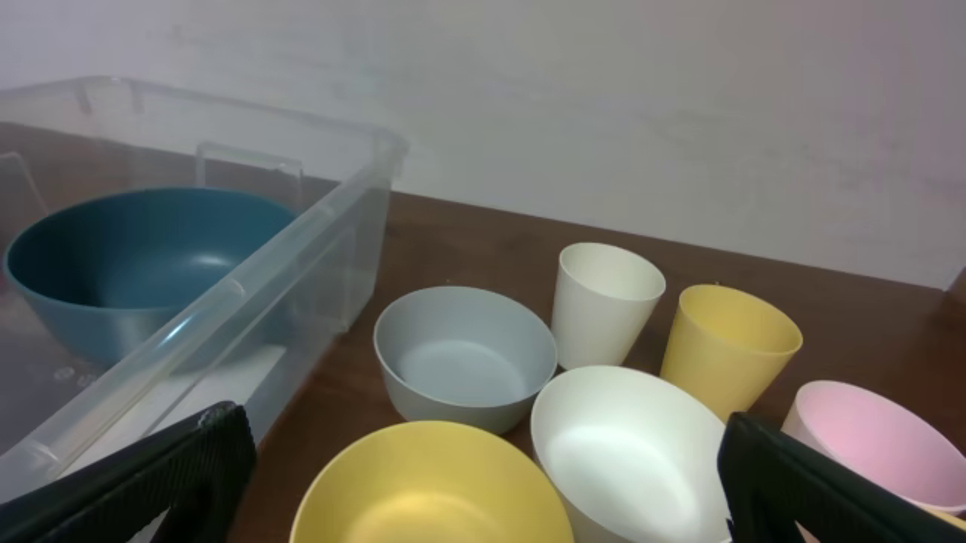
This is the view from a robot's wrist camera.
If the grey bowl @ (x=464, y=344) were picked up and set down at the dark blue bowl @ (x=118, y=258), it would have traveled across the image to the left.
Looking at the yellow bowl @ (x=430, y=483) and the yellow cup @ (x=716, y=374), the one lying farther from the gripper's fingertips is the yellow cup.
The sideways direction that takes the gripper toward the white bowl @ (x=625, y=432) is right.
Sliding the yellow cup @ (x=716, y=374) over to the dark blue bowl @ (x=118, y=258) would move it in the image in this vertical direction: up.
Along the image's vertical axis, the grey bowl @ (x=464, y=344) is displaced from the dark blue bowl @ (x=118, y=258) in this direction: down.
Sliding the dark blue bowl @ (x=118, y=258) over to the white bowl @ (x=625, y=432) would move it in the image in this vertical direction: down.
